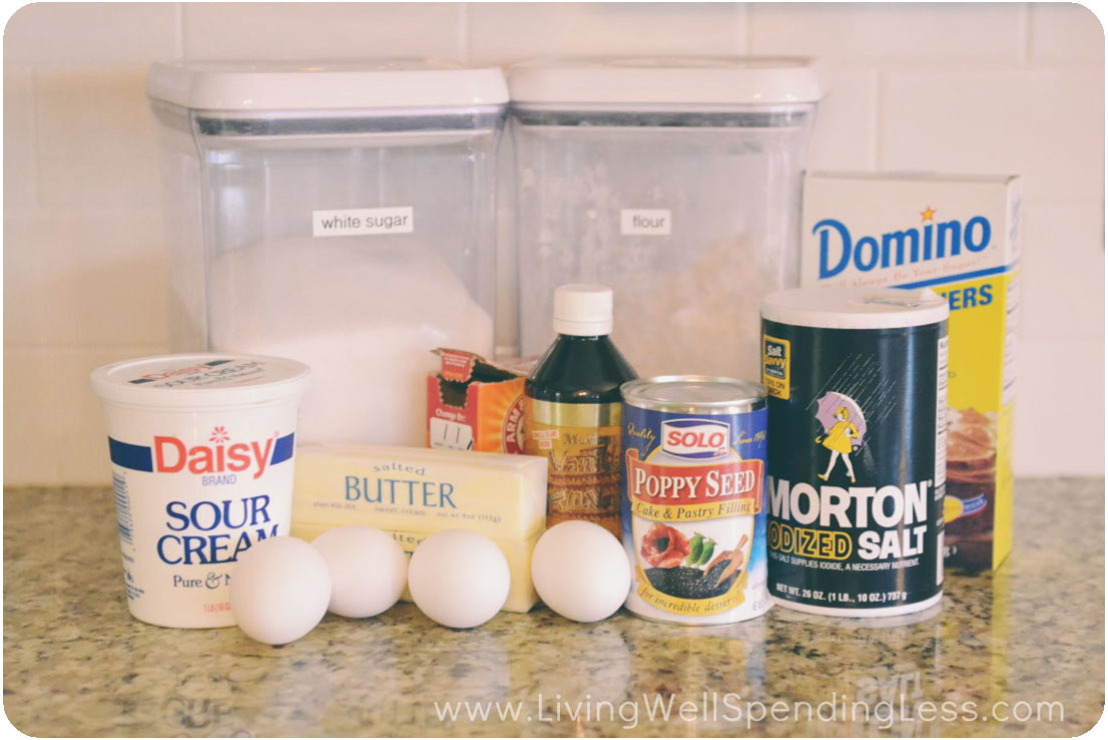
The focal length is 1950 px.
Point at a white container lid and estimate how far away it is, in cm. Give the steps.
Location: (323, 86)
Opposite edges: (146, 86), (505, 86)
Apparent size = 505 - 146 = 359 px
Physical size ≈ 16.3 cm
Depth = focal length · physical size / apparent size = 1950 · 16.3 / 359 = 88.5 cm
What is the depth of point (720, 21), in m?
1.017
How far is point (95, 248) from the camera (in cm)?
103.1
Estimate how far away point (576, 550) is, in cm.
84.3
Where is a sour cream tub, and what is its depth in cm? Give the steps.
Location: (196, 474)
Opposite edges: (171, 625), (216, 354)
Apparent size = √((216 - 171)² + (625 - 354)²) = 275 px
Physical size ≈ 11.8 cm
Depth = focal length · physical size / apparent size = 1950 · 11.8 / 275 = 83.7 cm
